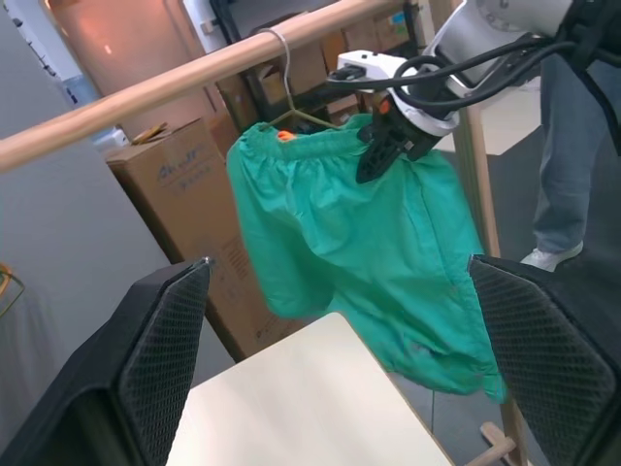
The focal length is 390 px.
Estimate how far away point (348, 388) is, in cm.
39.5
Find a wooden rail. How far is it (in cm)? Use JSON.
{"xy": [184, 83], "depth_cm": 35.5}
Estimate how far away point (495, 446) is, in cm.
85.4
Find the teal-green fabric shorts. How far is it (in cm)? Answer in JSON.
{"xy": [375, 227], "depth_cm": 45.6}
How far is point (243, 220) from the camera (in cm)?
51.7
